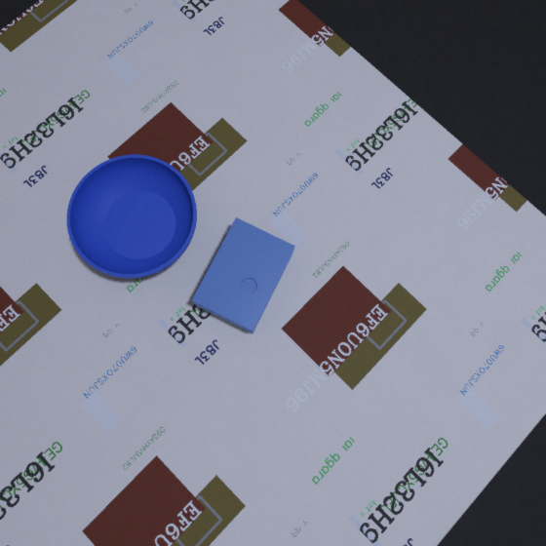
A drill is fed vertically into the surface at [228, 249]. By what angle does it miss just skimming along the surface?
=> 90 degrees
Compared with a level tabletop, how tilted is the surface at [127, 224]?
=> 0 degrees
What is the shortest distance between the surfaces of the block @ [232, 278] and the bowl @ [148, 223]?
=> 3.4 centimetres
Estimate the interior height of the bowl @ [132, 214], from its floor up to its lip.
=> 3.9 centimetres
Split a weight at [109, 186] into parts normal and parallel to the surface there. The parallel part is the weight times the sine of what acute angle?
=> 43 degrees
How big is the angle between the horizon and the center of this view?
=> 78 degrees
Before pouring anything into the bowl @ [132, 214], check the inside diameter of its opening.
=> 14.3 centimetres
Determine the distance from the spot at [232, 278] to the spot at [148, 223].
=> 13.6 centimetres
